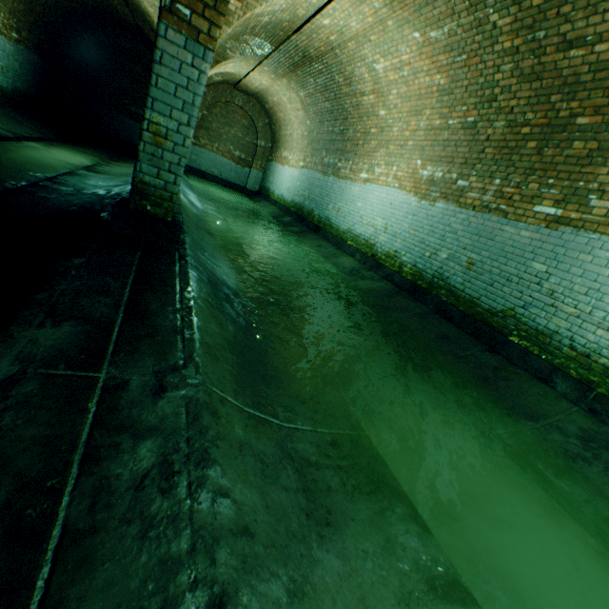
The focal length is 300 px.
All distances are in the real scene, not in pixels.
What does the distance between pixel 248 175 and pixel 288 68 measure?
823 centimetres

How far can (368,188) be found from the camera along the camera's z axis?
8102 millimetres

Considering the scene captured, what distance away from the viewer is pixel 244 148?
54.7ft

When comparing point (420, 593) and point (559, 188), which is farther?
point (559, 188)

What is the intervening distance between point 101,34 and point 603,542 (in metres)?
19.6

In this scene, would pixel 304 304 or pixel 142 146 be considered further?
pixel 304 304

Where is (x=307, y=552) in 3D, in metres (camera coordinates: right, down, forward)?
(0.01, 0.96, 1.17)

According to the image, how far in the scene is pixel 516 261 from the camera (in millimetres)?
4523

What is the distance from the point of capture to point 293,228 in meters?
10.6

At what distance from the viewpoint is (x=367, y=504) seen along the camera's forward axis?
1621 mm

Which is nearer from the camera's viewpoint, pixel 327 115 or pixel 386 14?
pixel 386 14

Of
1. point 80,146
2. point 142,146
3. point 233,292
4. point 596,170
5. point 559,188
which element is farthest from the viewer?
point 80,146

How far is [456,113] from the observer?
5.59 metres

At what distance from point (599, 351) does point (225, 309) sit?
14.0 ft

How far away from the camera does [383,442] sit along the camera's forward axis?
2371 millimetres

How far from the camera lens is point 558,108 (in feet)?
13.5

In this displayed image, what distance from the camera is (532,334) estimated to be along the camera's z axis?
4.17 m

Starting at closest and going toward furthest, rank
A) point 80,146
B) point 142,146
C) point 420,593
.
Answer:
1. point 420,593
2. point 142,146
3. point 80,146

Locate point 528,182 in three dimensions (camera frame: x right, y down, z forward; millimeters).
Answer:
(3335, -1820, 4531)

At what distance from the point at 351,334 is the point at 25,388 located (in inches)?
140

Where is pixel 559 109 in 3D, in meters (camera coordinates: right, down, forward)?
(3.44, -2.62, 4.11)

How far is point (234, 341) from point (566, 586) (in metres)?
2.57

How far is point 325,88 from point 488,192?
6722 millimetres
